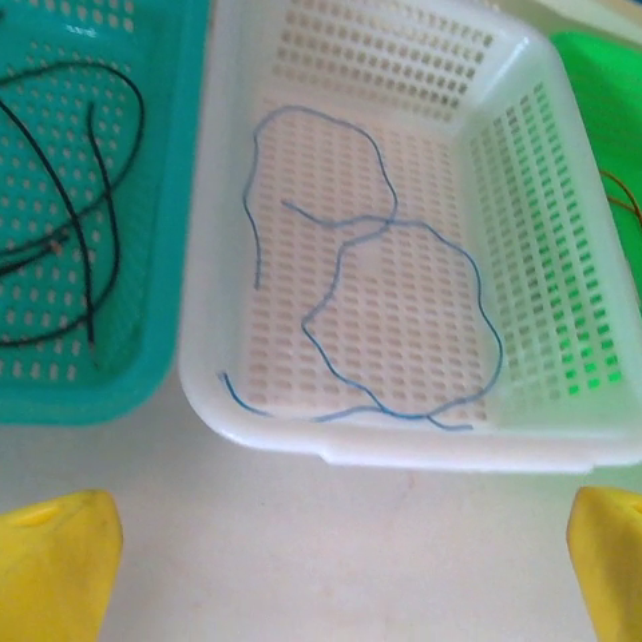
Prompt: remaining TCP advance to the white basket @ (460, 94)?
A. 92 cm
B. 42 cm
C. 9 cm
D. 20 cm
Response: B

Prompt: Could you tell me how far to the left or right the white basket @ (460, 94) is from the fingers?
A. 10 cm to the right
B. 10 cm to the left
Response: A

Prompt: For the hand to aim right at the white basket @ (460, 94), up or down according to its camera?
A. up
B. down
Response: A

